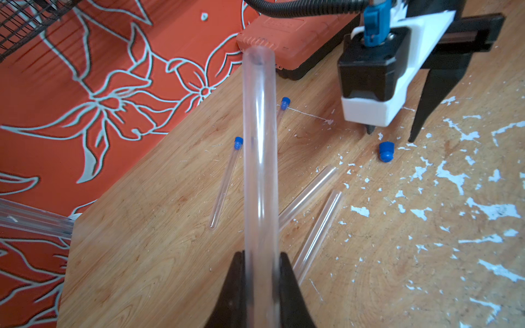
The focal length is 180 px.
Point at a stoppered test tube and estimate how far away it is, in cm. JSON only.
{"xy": [227, 179], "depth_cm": 32.8}
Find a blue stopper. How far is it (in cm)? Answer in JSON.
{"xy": [385, 146], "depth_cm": 22.6}
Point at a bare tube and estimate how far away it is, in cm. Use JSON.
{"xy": [309, 252], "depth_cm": 21.2}
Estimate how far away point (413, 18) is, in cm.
11.5
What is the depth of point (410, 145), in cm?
22.5
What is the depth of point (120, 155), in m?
0.50
